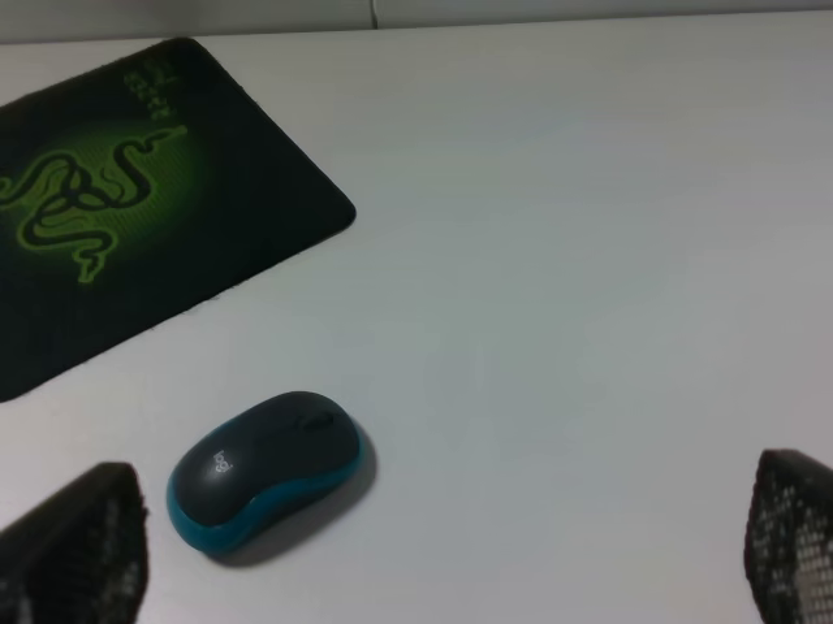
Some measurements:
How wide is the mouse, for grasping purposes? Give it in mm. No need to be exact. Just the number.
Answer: 55
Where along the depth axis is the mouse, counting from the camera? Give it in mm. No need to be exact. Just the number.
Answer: 370
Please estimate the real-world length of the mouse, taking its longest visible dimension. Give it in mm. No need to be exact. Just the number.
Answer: 96
